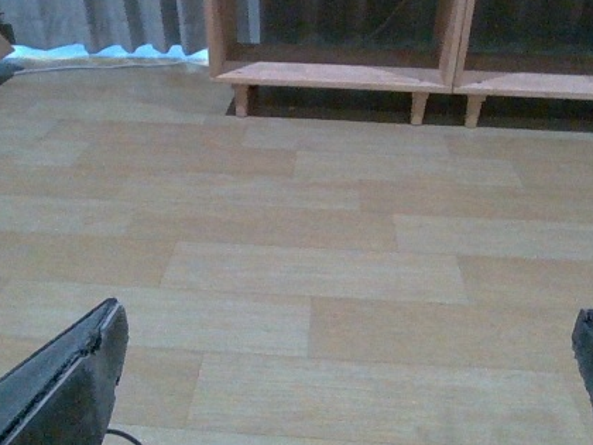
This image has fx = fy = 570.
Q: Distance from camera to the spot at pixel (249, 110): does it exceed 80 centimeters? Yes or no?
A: yes
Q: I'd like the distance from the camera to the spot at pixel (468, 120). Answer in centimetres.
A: 143.4 centimeters
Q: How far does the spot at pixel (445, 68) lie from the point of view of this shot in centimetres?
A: 141.5 centimeters
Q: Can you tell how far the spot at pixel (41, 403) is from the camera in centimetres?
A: 7.5 centimeters
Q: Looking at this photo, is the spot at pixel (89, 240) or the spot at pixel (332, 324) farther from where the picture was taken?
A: the spot at pixel (89, 240)
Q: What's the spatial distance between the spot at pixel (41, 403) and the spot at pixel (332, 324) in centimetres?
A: 79.6 centimeters
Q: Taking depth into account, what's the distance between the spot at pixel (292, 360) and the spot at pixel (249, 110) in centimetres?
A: 87.0 centimeters
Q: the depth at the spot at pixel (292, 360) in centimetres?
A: 79.0 centimeters
